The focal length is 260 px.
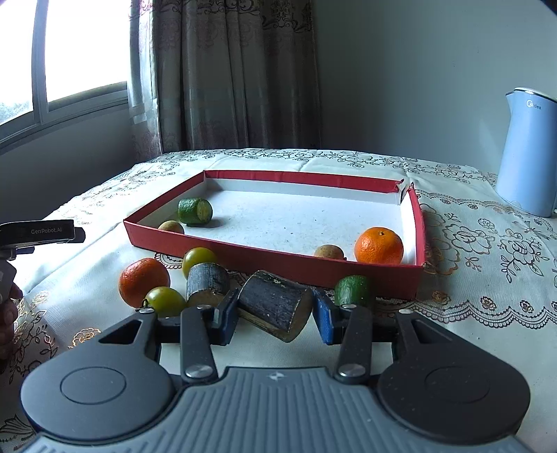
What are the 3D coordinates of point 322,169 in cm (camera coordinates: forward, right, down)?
(47.2, 8.6, -11.8)

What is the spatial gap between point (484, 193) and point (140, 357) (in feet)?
1.760

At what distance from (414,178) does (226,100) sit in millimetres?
714

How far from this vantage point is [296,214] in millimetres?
320

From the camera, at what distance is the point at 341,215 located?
1.017 feet

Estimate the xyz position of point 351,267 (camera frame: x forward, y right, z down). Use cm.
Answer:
(18.2, 5.4, 2.5)

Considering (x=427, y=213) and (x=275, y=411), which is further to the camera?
(x=427, y=213)

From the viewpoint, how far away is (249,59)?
831mm

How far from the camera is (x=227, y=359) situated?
0.501 feet

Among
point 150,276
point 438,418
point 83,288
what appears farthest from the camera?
point 83,288

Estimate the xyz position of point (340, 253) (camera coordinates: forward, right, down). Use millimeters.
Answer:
(214, 53, 17)

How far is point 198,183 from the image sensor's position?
39.4 centimetres

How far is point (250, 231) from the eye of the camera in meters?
0.290

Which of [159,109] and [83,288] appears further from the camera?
[159,109]

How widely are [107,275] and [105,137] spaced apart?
784 mm

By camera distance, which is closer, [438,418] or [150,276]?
[438,418]

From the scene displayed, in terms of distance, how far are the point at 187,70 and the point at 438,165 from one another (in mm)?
775

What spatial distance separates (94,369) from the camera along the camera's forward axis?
48mm

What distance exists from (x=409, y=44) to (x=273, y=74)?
0.623m

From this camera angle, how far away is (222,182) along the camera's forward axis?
40.4cm

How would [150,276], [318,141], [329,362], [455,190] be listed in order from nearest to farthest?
[329,362] < [150,276] < [455,190] < [318,141]

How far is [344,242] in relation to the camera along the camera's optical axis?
264 millimetres

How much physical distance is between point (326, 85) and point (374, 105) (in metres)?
0.276
